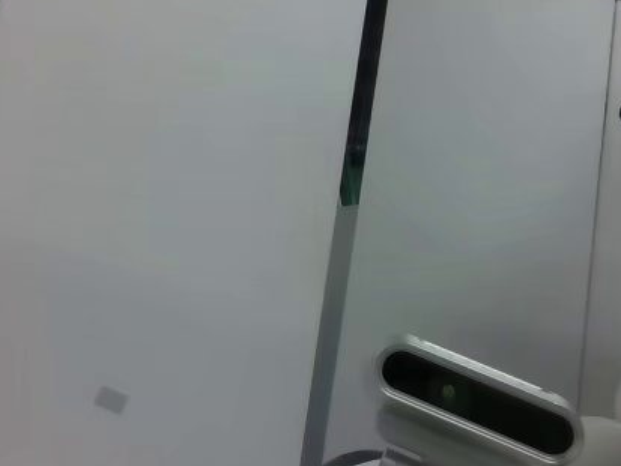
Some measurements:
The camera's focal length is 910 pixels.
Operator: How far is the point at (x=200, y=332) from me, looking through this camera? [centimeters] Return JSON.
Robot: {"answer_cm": 100.0}
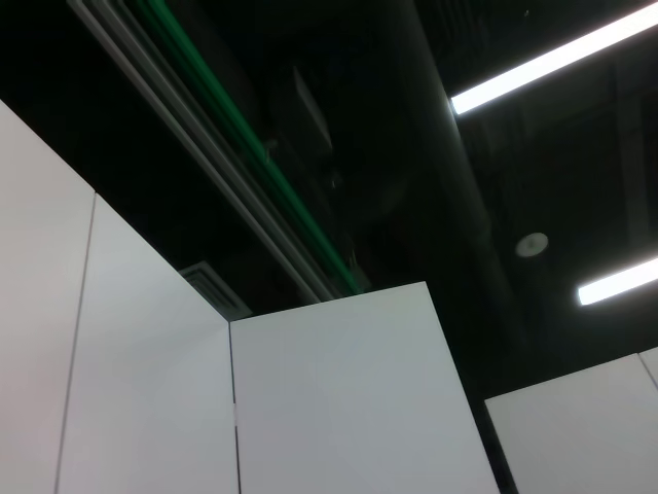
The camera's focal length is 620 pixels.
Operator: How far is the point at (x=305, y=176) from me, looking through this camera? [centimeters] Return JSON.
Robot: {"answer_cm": 293.2}
